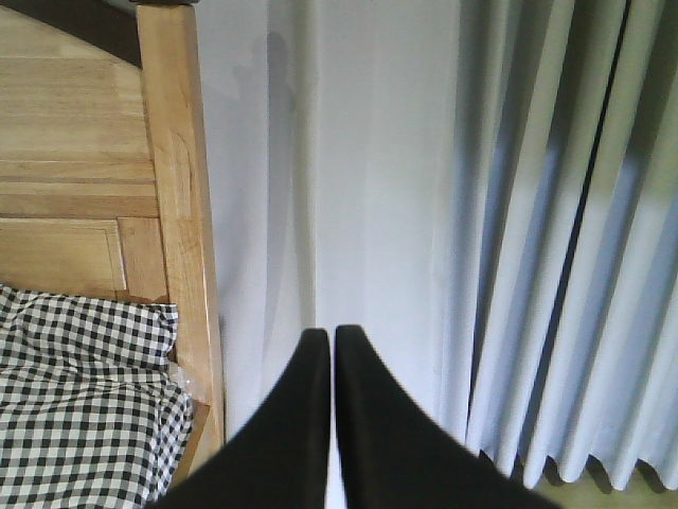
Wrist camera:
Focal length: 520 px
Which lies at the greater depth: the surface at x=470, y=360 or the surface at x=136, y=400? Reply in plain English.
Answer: From the camera's viewpoint, the farther of the surface at x=470, y=360 and the surface at x=136, y=400 is the surface at x=470, y=360.
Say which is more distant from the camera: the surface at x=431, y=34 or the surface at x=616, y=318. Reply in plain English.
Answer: In terms of distance to the camera, between the surface at x=431, y=34 and the surface at x=616, y=318 the larger belongs to the surface at x=616, y=318.
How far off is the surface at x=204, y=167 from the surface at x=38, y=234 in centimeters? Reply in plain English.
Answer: The straight-line distance between the surface at x=38, y=234 and the surface at x=204, y=167 is 27.5 cm.
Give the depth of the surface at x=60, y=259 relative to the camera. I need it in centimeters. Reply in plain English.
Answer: The distance between the lens and the surface at x=60, y=259 is 81.4 cm.
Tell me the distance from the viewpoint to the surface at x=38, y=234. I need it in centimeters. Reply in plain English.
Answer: In camera coordinates, the surface at x=38, y=234 has a depth of 80.0 cm.
